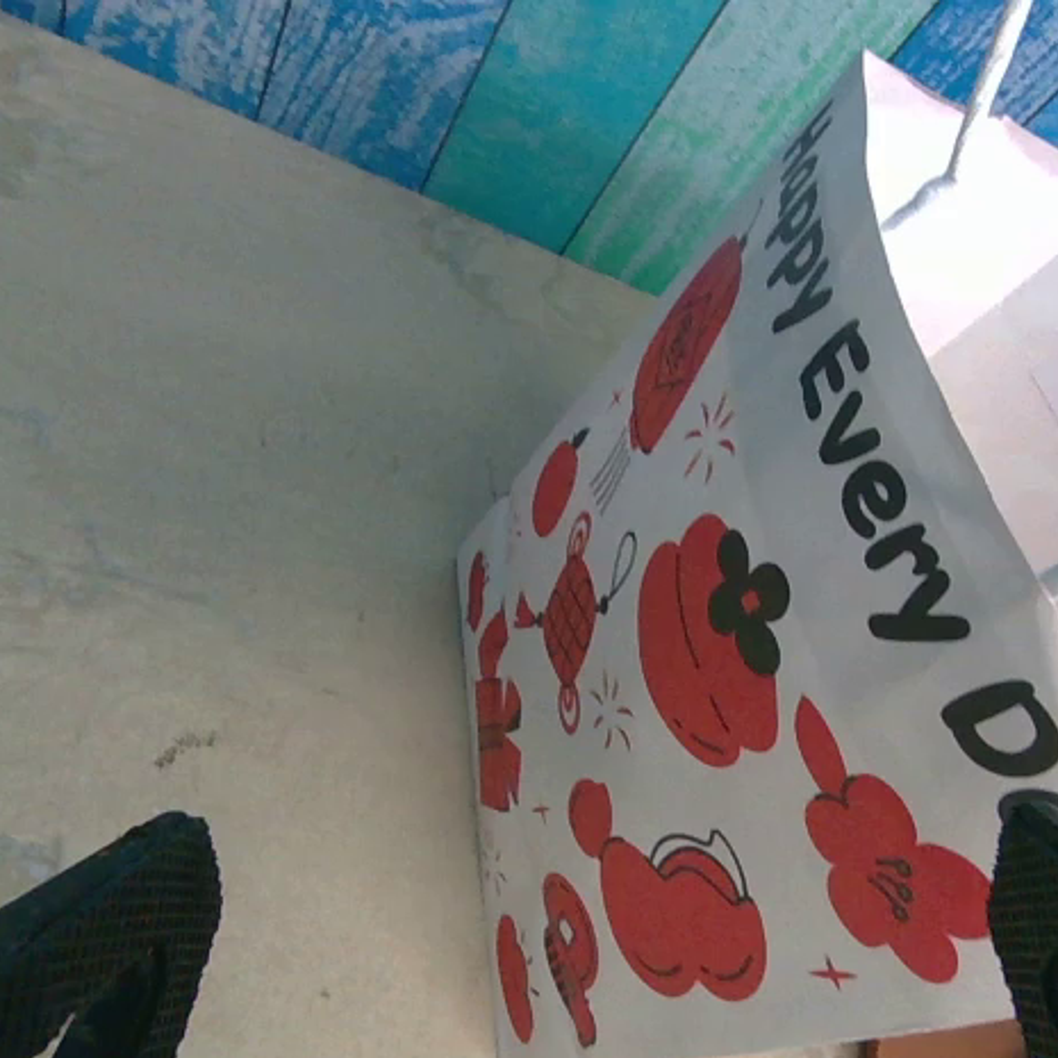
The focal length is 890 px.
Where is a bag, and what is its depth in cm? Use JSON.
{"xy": [779, 670], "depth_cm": 18.1}
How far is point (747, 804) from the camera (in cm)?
19.6
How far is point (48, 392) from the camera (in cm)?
34.0
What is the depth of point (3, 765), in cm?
27.6
